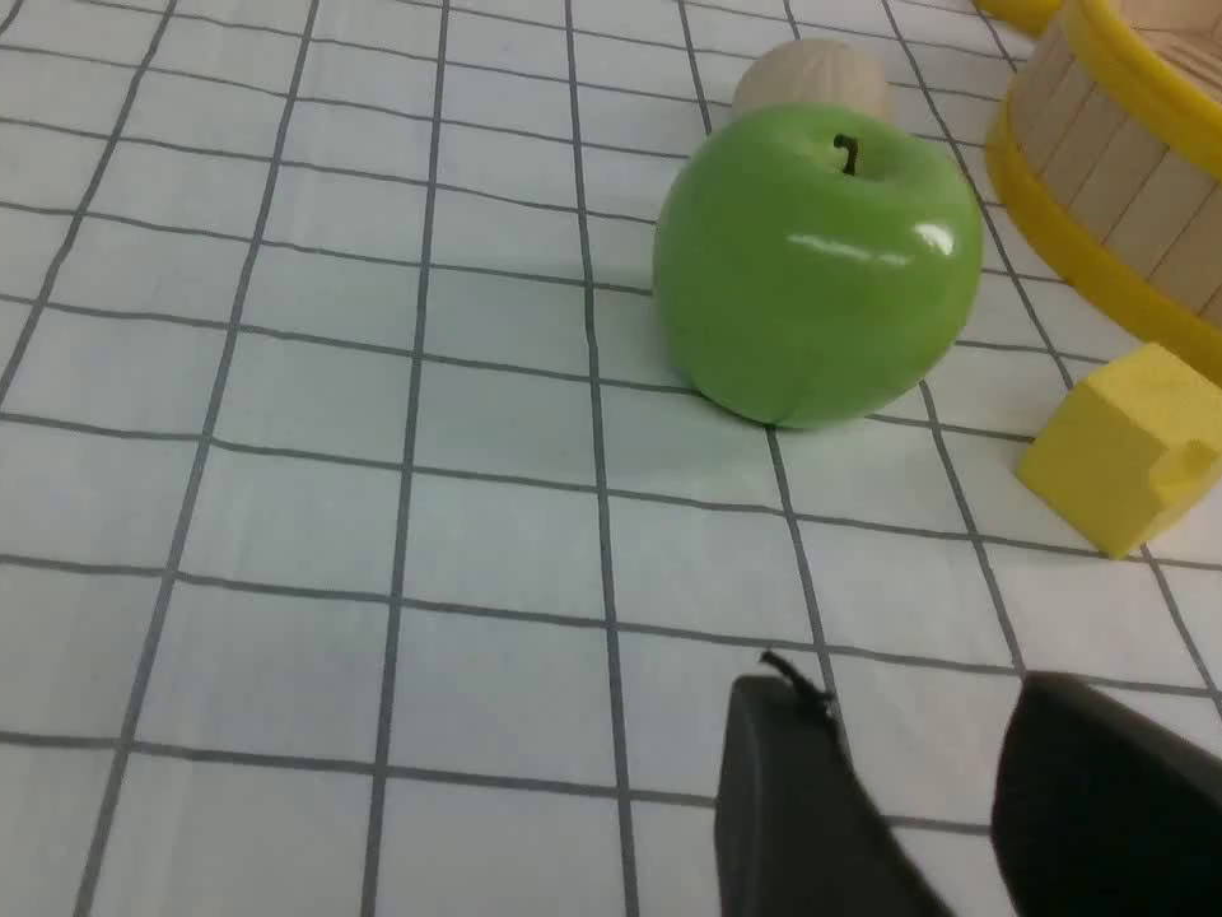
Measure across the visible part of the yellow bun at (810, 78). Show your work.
Physical size ≈ 4.7 cm
Endpoints: (743, 76), (886, 82)
Size in pixels = sqrt((886 - 743)^2 + (82 - 76)^2) = 143 px
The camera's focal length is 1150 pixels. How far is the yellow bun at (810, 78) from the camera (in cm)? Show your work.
Depth = focal length * physical size / size in pixels = 1150 * 4.7 / 143 = 37.8 cm
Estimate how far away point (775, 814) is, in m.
0.09
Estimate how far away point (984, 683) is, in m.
0.26
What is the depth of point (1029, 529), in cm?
30.1
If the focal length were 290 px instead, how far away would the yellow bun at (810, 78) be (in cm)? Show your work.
Depth = focal length * physical size / size in pixels = 290 * 4.7 / 143 = 9.5 cm
